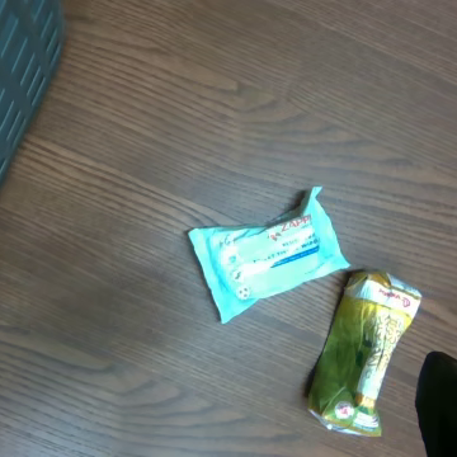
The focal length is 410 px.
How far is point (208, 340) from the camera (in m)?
0.37
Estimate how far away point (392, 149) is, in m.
0.40
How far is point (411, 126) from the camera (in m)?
0.40
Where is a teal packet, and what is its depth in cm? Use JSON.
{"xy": [259, 260], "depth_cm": 35.0}
